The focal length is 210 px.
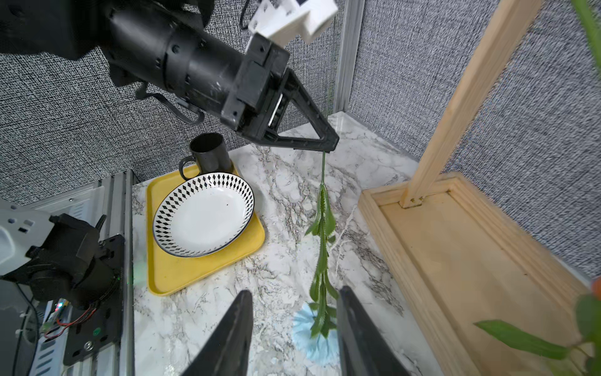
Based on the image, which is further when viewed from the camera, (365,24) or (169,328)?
(365,24)

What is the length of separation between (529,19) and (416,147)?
38.2 centimetres

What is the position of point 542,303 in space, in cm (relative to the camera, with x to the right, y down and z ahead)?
(40.2, 18.1, 34.0)

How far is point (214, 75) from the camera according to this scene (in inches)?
6.30

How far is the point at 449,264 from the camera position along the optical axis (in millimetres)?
393

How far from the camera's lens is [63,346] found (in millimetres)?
322

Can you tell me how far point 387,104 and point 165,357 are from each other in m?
0.775

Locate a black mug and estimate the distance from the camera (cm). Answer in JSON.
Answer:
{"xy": [208, 152], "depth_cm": 49.7}

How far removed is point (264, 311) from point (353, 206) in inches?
11.44

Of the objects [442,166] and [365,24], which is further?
[365,24]

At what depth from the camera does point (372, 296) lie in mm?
366

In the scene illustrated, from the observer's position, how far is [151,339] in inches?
13.02

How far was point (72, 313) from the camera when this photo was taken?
0.346 meters

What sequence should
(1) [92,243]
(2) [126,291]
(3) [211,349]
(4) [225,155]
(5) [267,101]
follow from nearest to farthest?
1. (3) [211,349]
2. (5) [267,101]
3. (1) [92,243]
4. (2) [126,291]
5. (4) [225,155]

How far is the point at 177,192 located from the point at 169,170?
0.228m

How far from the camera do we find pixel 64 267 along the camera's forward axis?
0.284m

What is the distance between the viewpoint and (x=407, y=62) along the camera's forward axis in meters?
0.576

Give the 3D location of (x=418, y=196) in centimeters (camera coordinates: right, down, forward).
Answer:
(27.3, 2.6, 46.1)
